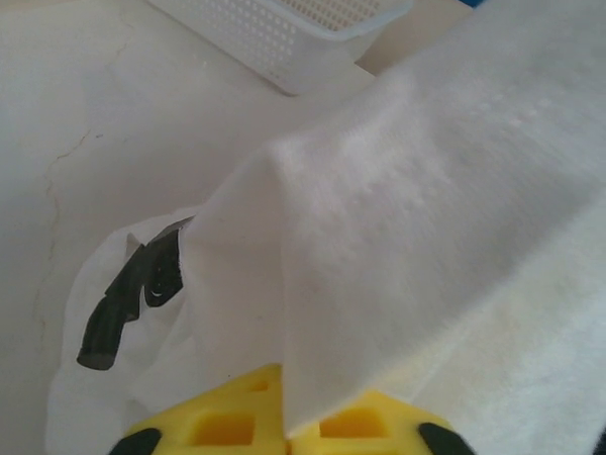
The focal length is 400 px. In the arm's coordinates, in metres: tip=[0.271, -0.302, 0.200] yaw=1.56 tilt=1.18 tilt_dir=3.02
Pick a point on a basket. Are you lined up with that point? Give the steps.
Basket: pixel (297, 39)
Spot straight below the gripper: below the picture
Error right in the picture ≈ 0.035 m
Error up in the picture ≈ 0.402 m
Picture right, in the arm's axes = (cos(yaw), sin(yaw)) = (cos(1.56), sin(1.56)) = (0.011, 1.000)
Picture up, in the arm's axes = (-sin(yaw), cos(yaw)) = (-1.000, 0.011)
Move = error right × picture right + error up × picture up = 0.035 × (0.011, 1.000) + 0.402 × (-1.000, 0.011) = (-0.402, 0.039) m
Goal = tip + move = (0.271, -0.302) + (-0.402, 0.039) = (-0.131, -0.263) m
Length of the move = √((-0.402)² + 0.039²) = 0.404 m
Lined up (within 0.02 m)? 0.404 ≥ 0.02, so no
